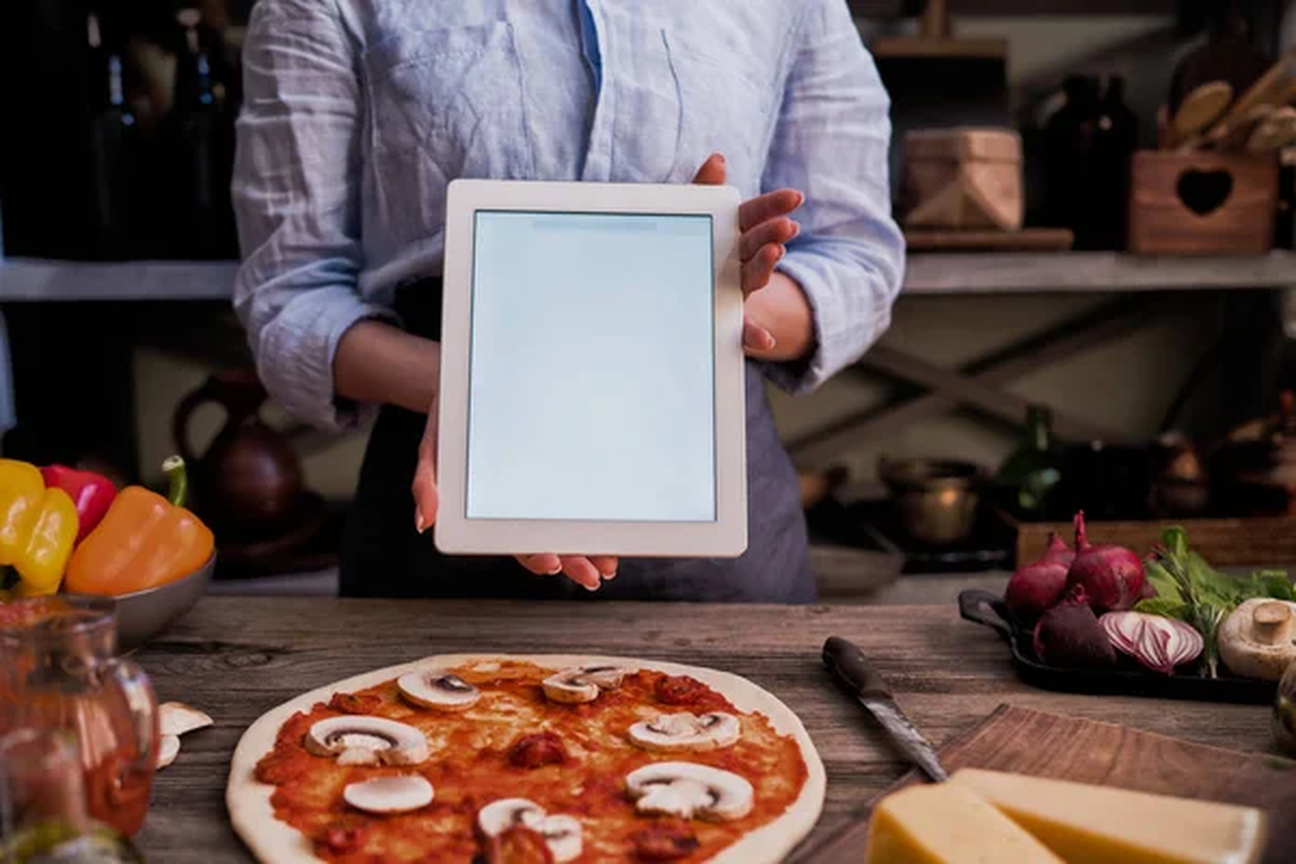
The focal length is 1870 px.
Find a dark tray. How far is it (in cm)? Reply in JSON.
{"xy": [1104, 677], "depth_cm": 123.6}
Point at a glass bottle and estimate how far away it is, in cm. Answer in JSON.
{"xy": [111, 150], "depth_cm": 198.8}
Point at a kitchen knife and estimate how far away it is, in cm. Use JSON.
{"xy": [880, 703], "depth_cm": 121.2}
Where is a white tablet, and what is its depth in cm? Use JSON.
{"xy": [592, 370], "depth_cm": 122.8}
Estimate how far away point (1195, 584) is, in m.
1.299
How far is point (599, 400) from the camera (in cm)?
122.6
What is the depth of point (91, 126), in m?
1.984
